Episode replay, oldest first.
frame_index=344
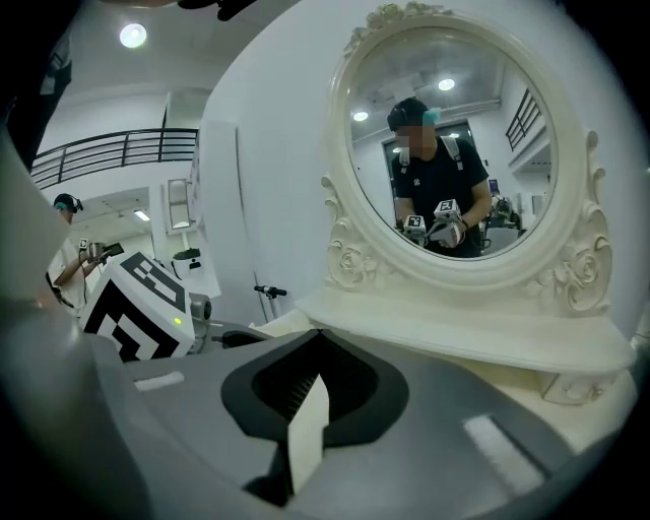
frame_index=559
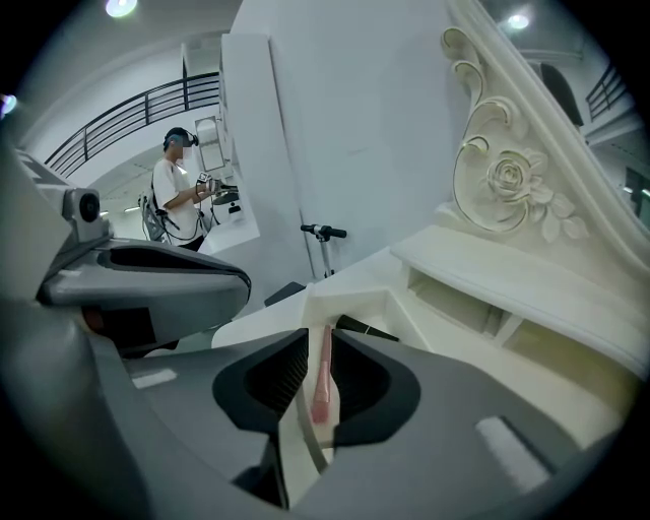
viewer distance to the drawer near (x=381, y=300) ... 18.2 cm.
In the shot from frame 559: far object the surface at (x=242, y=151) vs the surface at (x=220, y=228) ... The surface at (x=220, y=228).
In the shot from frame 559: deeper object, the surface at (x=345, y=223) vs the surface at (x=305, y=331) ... The surface at (x=345, y=223).
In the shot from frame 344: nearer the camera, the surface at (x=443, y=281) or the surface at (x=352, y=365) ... The surface at (x=352, y=365).
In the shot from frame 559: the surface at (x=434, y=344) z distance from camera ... 15.2 cm.
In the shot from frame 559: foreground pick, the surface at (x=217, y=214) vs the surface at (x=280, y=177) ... The surface at (x=280, y=177).
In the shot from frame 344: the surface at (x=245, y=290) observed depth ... 94.6 cm.
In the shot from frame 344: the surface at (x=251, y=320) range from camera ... 97.1 cm.
